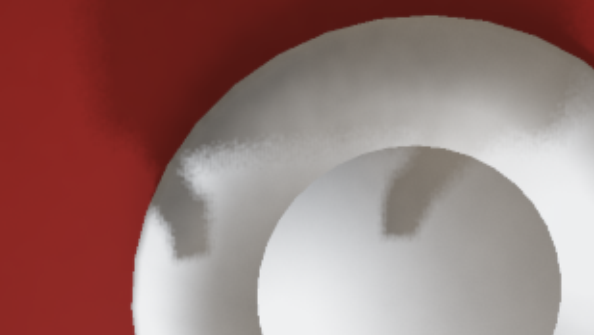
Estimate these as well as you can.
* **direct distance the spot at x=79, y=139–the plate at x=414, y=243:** 13.5 cm
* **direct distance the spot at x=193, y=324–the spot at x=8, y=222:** 8.4 cm
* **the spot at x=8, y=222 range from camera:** 22.3 cm
